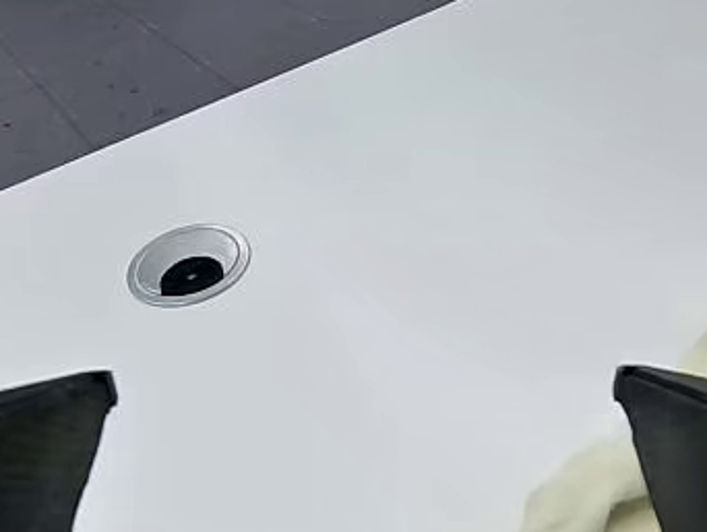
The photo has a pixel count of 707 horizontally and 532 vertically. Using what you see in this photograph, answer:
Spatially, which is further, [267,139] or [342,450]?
[267,139]

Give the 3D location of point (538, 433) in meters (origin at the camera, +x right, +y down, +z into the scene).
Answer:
(0.067, 0.060, 0.216)

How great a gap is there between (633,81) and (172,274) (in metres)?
0.308

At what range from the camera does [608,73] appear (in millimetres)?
425

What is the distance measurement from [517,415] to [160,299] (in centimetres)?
18.2

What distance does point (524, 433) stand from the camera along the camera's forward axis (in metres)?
0.217

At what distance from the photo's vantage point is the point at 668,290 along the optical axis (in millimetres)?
262

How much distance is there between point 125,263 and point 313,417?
15.6 cm

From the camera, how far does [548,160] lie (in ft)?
1.179

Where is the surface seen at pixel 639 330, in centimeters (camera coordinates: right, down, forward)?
(11.8, 2.6, 24.7)

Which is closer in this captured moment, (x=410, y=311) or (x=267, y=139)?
(x=410, y=311)

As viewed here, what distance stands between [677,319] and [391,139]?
0.212 meters

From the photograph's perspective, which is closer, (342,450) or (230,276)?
(342,450)

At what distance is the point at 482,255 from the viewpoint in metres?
0.304

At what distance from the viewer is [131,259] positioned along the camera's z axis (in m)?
0.347

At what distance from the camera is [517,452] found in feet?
0.692

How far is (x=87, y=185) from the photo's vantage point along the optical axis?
0.409 m

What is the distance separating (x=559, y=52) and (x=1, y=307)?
38.2 centimetres

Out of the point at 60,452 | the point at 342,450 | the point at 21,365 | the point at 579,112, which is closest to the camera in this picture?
the point at 60,452

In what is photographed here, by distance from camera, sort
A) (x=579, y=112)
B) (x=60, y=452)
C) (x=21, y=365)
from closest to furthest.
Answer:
(x=60, y=452) < (x=21, y=365) < (x=579, y=112)

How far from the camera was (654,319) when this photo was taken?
0.250 m

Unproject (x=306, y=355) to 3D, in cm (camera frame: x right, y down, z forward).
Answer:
(-2.0, 3.8, 27.0)

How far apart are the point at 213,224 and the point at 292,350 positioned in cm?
11.5
